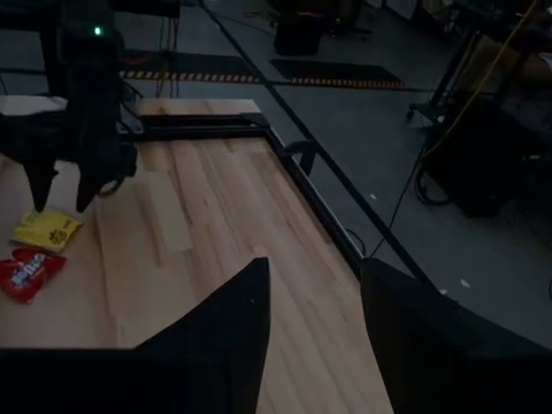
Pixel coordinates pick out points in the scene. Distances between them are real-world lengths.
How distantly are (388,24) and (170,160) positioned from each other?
5889 mm

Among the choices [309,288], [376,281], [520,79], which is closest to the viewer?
[376,281]

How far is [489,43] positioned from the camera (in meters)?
2.855

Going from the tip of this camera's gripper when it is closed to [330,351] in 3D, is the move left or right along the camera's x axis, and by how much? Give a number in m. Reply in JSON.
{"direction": "right", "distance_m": 0.065}

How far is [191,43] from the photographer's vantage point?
3.526 meters

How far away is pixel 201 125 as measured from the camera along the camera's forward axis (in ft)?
2.835

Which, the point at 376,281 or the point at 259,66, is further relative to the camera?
the point at 259,66

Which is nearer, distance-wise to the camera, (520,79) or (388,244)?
(388,244)

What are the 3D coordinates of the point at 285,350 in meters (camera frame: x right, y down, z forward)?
(0.014, 0.198, 0.514)

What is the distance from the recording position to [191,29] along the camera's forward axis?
377.7 cm

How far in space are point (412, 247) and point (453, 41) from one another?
470.5cm

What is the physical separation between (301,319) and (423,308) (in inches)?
20.02

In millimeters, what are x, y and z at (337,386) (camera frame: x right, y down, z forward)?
(82, 239, 492)

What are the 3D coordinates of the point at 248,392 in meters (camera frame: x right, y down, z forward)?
(-0.005, 0.037, 0.074)

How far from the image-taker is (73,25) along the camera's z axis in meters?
0.467

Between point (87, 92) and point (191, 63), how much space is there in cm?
298.3

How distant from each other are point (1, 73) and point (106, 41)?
258.2 centimetres

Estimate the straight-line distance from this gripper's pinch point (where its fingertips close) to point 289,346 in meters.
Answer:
0.447

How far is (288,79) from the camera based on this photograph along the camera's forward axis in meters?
3.344

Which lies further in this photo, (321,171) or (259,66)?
(259,66)

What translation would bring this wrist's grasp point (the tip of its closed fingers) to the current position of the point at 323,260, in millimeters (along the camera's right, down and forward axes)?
(71, 75, 548)

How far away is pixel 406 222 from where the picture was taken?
7.224 ft

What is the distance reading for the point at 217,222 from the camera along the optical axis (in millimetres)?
664

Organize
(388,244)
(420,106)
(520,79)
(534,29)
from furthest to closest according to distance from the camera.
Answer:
(420,106) > (520,79) > (534,29) > (388,244)

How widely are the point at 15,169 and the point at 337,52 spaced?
4.110 m

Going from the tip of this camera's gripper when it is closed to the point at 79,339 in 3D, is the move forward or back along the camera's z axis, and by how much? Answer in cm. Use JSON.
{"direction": "forward", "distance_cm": 35.4}

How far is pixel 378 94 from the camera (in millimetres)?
3603
